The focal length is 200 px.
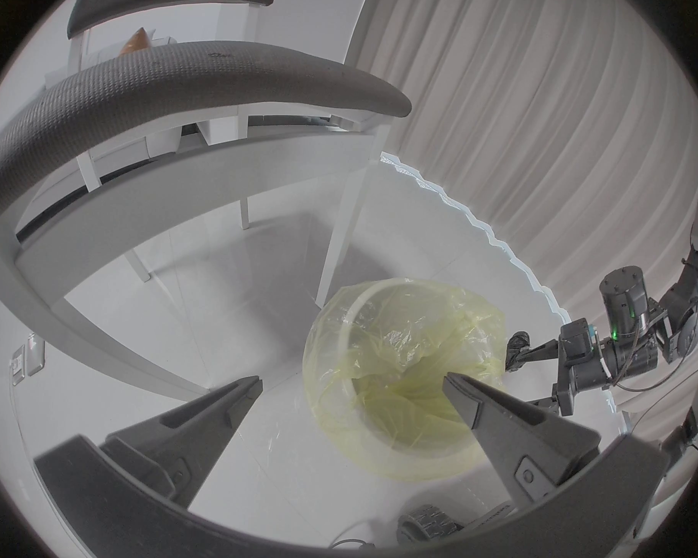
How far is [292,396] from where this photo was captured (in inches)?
13.76

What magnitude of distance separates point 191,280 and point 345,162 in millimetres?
491

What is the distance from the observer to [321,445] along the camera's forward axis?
0.30 meters

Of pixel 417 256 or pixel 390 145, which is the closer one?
pixel 417 256

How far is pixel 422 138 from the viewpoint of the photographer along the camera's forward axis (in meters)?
1.18

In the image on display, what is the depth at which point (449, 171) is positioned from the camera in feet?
3.82

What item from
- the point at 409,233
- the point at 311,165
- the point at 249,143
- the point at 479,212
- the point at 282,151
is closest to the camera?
the point at 249,143

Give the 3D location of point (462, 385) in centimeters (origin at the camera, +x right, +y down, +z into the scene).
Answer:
(5.0, 4.7, 7.4)

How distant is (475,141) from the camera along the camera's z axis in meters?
0.93

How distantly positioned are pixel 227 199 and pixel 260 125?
6.004ft

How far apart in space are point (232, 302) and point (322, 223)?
1.368ft

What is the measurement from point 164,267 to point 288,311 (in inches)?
15.32

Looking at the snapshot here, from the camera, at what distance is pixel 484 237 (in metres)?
1.07

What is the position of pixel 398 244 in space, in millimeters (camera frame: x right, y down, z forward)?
(192, -133, 747)

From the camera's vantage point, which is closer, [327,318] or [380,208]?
[327,318]

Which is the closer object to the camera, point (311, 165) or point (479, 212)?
point (311, 165)

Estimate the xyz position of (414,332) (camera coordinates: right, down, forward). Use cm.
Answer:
(9.2, 7.5, 26.7)

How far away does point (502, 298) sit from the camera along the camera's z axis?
0.74 meters

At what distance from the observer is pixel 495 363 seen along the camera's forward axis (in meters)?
0.21

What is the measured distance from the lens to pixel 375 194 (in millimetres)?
957

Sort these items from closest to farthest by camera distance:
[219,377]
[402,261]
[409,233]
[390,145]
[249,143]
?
[249,143], [219,377], [402,261], [409,233], [390,145]

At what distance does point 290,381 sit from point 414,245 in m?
0.66

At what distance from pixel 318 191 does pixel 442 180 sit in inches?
36.67
